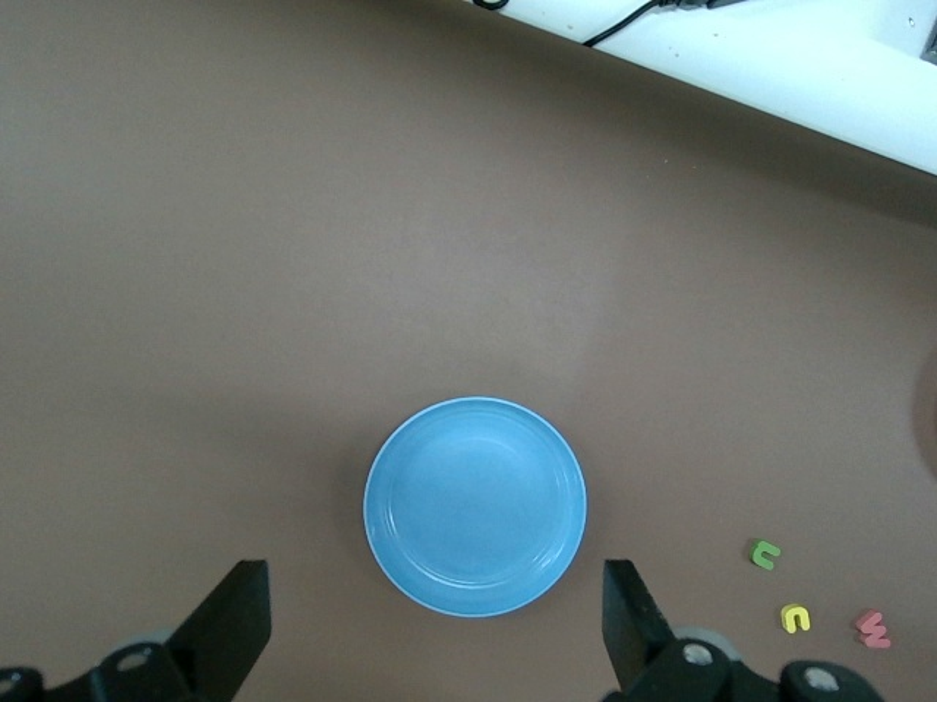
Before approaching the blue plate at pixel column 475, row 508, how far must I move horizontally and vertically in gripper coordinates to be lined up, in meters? Go 0.012 m to the right and 0.108 m down.
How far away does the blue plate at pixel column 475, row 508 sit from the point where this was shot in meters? Estimated at 0.522 m.
